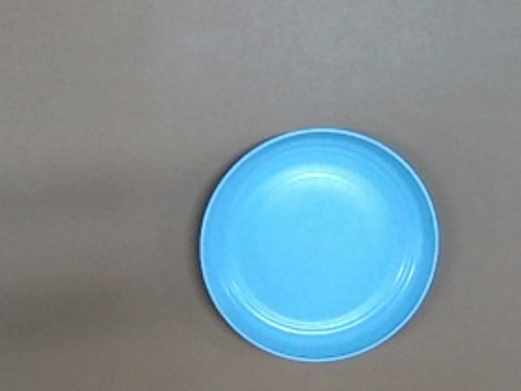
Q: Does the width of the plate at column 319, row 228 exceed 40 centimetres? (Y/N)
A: N
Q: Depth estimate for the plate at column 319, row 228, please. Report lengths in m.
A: 0.613
